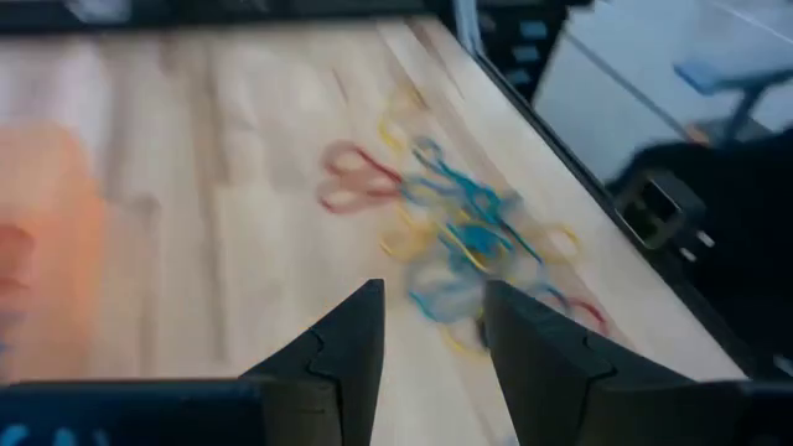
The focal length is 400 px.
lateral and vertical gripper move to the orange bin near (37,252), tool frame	Left by 10.2in and down by 2.1in.
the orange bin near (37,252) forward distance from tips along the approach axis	5.9in.
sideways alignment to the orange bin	Left by 10.2in.
